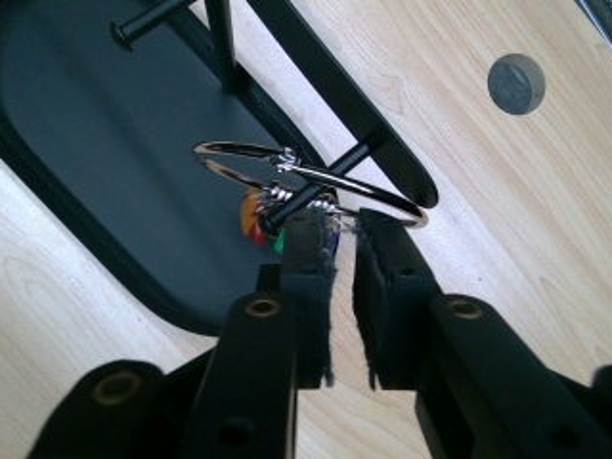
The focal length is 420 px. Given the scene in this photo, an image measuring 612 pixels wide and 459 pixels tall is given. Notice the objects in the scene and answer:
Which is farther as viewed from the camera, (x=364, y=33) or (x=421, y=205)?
(x=364, y=33)

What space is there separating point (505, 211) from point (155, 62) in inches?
11.34

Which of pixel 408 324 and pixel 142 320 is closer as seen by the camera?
pixel 408 324

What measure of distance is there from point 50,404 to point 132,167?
0.177 m

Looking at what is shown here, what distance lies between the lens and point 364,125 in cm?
12.1

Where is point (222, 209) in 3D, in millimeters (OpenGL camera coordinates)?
(-60, 14, -300)

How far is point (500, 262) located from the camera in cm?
32.9

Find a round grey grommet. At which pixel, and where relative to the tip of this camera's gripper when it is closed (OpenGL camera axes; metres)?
(515, 83), offset (0.160, 0.125, -0.221)

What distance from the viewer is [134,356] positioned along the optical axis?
29.6 centimetres

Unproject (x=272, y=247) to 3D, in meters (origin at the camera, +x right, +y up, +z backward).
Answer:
(-0.024, -0.013, -0.302)

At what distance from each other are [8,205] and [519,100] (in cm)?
39.1

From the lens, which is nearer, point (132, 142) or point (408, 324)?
point (408, 324)

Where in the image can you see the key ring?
(312,180)

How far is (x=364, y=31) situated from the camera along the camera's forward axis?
1.031ft

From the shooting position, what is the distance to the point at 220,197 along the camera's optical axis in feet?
0.985

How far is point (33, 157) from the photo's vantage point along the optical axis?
11.30 inches

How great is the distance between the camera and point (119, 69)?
293mm

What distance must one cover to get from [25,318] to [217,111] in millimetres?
198

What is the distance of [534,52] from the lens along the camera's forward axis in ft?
1.091
